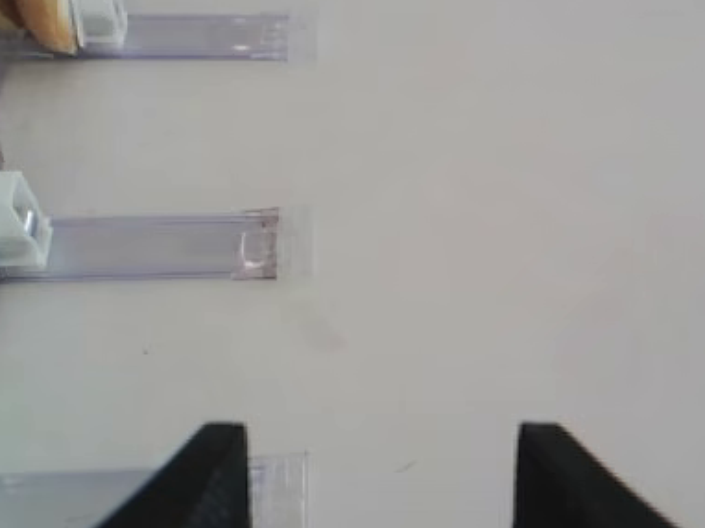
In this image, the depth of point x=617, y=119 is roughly 46.4 centimeters.
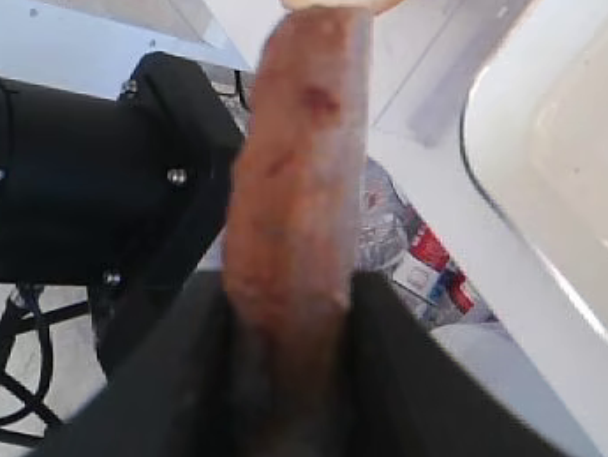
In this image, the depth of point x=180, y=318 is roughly 10.2 centimeters.
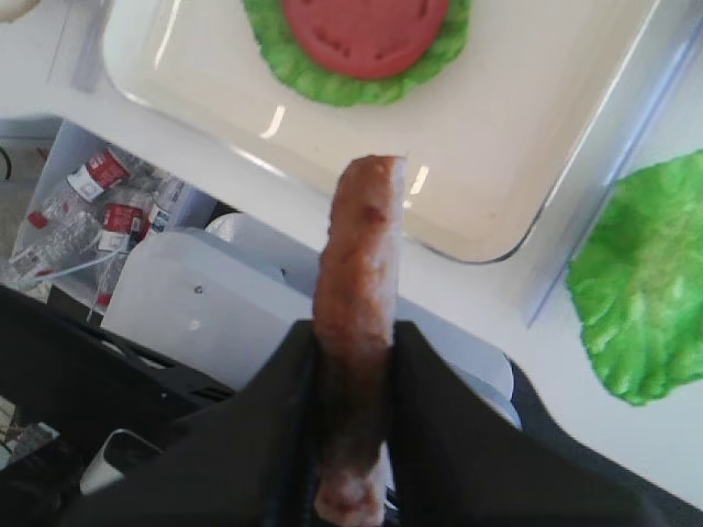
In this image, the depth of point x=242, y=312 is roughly 59.4 centimeters.
